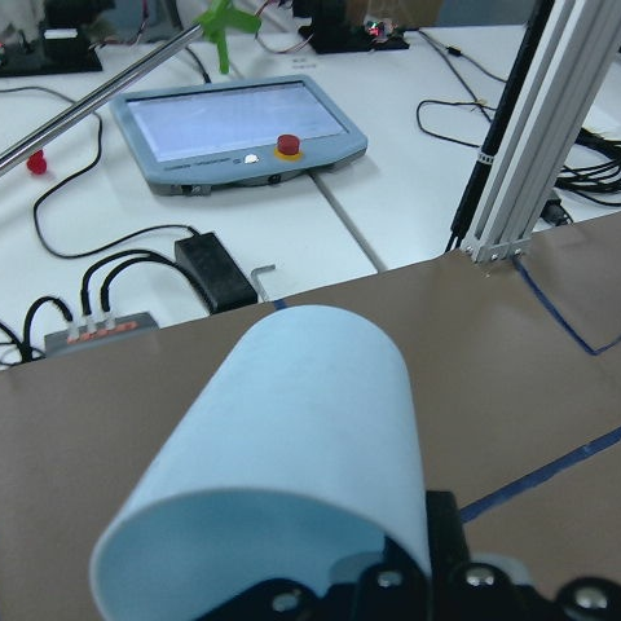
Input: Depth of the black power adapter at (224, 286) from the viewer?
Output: 59.5 centimeters
